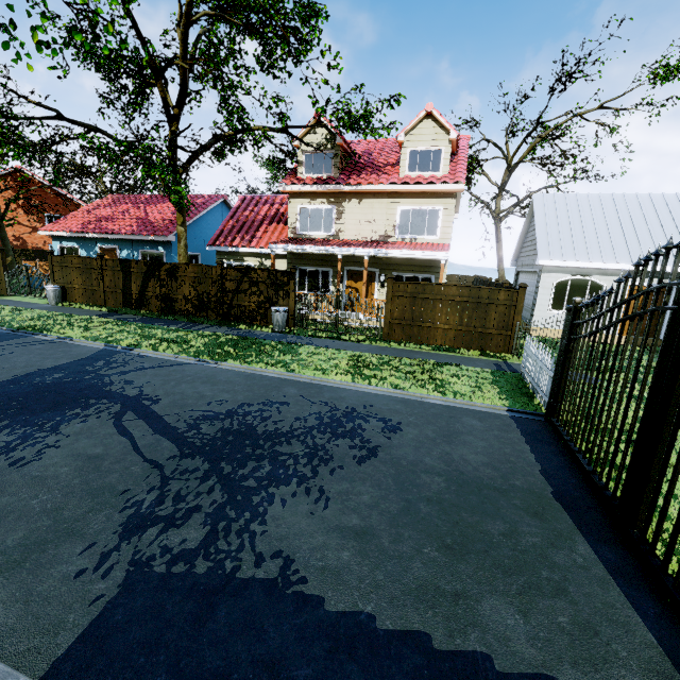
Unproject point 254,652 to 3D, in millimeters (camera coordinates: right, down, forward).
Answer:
(-666, 2437, 2648)

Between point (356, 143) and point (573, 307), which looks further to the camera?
point (356, 143)

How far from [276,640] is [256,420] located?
395 cm

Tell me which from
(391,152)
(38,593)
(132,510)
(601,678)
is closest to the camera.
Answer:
(601,678)

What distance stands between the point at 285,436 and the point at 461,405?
4.20 metres

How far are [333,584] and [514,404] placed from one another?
6.38 m

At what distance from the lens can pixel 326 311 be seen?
51.7 feet

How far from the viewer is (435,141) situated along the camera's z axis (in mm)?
14688

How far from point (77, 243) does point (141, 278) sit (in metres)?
11.3

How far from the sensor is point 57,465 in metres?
4.76

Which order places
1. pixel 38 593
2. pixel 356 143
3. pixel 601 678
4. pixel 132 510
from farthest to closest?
1. pixel 356 143
2. pixel 132 510
3. pixel 38 593
4. pixel 601 678

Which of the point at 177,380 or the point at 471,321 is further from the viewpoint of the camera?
the point at 471,321

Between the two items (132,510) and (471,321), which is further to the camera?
(471,321)

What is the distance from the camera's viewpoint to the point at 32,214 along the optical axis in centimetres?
3033

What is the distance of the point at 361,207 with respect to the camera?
635 inches

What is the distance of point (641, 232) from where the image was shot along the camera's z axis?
564 inches

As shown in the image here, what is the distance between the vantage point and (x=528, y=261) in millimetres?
17391

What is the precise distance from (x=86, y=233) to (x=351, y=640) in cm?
2628

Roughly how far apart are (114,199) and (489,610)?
106ft

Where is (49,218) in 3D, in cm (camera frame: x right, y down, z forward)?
(-2943, -1232, 3444)

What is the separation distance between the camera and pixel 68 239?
74.8ft

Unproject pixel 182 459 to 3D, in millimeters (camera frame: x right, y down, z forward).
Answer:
(-2353, 1783, 5070)

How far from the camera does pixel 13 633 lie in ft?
8.85
